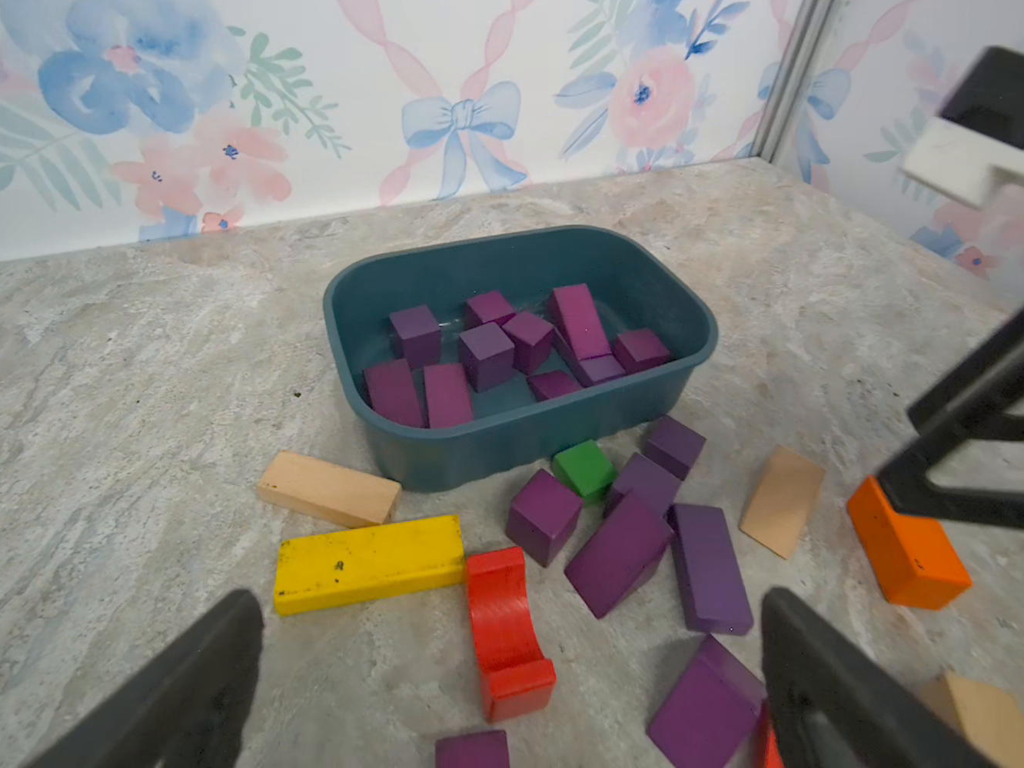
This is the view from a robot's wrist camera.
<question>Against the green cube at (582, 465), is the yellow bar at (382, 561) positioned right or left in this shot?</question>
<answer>left</answer>
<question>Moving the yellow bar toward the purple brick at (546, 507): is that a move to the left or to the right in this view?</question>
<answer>right</answer>
